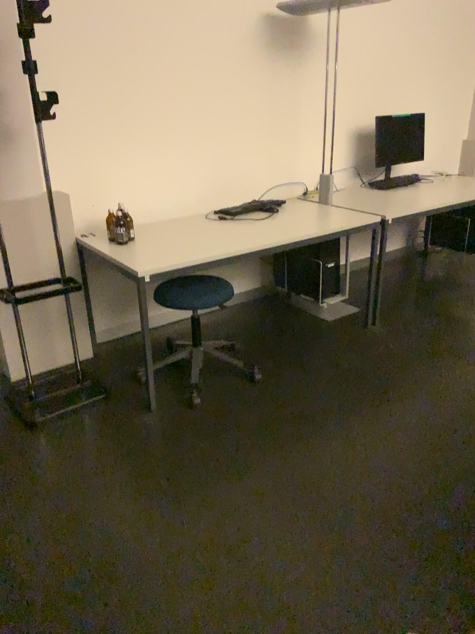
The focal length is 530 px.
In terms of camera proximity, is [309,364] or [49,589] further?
[309,364]

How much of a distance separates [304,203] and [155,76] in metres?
1.20

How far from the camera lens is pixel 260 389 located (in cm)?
276

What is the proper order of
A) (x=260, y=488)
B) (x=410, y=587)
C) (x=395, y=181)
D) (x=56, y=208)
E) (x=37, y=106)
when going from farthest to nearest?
(x=395, y=181) > (x=56, y=208) > (x=37, y=106) > (x=260, y=488) > (x=410, y=587)

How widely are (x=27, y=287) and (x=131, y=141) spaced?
103 cm

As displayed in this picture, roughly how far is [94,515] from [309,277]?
221cm

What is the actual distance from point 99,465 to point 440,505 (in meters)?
1.36

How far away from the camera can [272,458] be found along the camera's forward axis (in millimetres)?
2230

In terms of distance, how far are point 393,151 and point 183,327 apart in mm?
2120

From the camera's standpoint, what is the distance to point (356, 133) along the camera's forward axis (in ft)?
13.6

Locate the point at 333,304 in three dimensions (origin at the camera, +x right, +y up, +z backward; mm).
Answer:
(659, 37, -3559)

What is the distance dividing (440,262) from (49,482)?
11.8 feet

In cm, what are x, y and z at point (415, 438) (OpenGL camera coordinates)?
(79, -57, -233)

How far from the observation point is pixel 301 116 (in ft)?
12.3

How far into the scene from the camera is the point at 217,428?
244cm

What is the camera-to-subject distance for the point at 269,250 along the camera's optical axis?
271cm

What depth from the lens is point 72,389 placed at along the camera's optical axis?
2.76 m

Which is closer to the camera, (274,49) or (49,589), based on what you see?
(49,589)

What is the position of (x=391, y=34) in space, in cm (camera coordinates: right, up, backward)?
(117, 208, -397)

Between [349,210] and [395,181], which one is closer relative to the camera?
[349,210]

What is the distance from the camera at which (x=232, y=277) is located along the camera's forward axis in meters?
3.83

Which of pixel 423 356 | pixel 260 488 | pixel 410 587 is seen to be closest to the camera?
pixel 410 587

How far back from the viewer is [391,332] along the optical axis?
10.9ft
